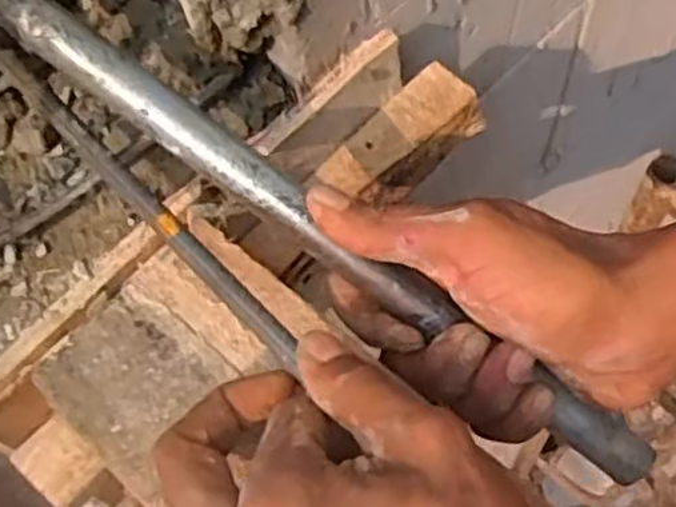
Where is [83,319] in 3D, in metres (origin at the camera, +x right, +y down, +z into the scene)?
(-0.100, 0.026, 0.342)

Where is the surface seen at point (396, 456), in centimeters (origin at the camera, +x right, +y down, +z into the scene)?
(1.7, 5.8, 24.5)

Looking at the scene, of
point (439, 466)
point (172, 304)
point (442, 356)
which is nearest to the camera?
point (439, 466)

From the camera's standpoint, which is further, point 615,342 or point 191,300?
point 191,300

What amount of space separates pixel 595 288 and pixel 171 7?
0.717 ft

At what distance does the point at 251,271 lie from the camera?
34.3cm

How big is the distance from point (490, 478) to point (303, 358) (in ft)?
0.244

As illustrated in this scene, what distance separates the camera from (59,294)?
1.126 feet

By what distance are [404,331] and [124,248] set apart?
119 mm

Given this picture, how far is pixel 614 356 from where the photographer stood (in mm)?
285

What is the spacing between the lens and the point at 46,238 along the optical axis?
353 mm

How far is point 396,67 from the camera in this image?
403 millimetres

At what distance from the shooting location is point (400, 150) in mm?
402

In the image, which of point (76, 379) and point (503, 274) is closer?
point (503, 274)

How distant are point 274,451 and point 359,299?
85 mm

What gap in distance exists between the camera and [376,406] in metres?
0.258

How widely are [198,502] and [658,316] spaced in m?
0.158

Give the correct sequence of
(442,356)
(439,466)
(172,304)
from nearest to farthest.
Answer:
(439,466)
(442,356)
(172,304)

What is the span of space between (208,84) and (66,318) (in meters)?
0.112

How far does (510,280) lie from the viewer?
0.279 m

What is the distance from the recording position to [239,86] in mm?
376

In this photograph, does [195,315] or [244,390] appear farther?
[195,315]

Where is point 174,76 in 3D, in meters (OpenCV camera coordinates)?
(-0.070, -0.075, 0.370)
